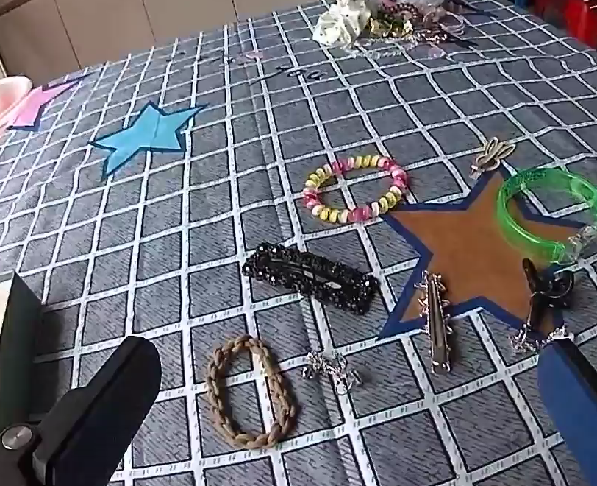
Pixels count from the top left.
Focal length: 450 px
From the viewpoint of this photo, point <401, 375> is 0.214 metres away.
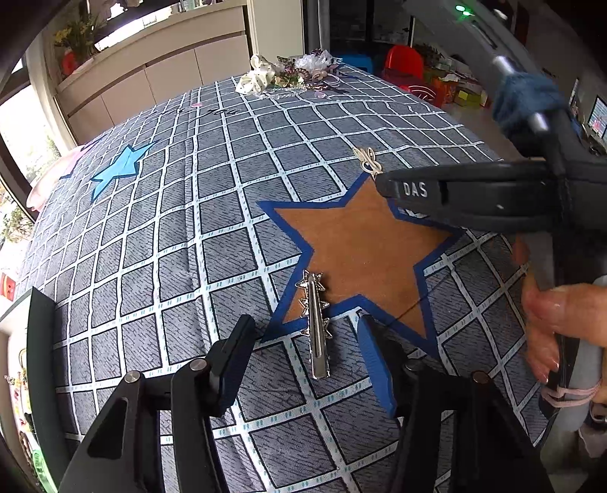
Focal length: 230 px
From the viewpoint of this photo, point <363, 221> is 0.163 metres away.
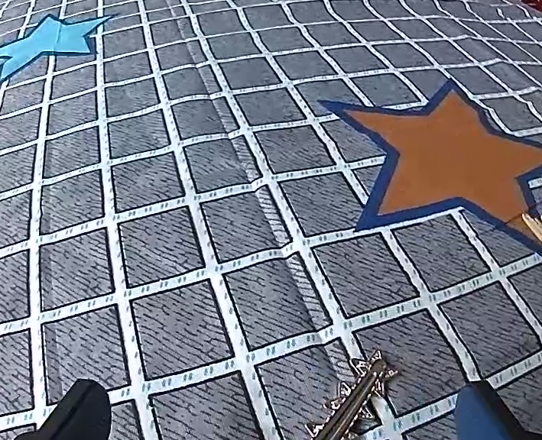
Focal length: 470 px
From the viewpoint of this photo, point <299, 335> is 0.170 metres away.
